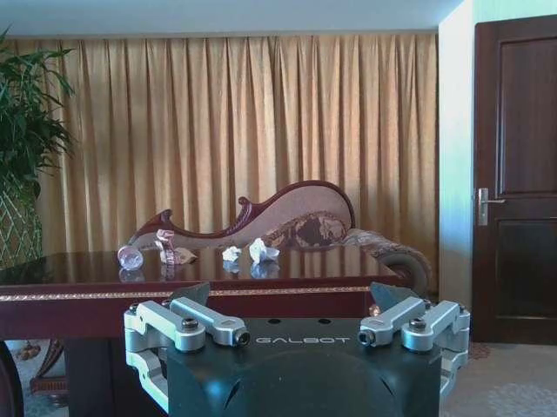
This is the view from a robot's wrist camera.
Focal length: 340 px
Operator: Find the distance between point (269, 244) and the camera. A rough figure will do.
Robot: About 219cm from the camera.
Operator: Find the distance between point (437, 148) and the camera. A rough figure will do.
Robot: About 302cm from the camera.
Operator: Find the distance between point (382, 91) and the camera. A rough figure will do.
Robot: About 304cm from the camera.
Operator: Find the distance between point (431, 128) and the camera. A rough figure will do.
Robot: About 303cm from the camera.
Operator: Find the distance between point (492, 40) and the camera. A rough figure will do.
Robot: About 205cm from the camera.
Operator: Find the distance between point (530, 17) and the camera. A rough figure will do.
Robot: About 201cm from the camera.
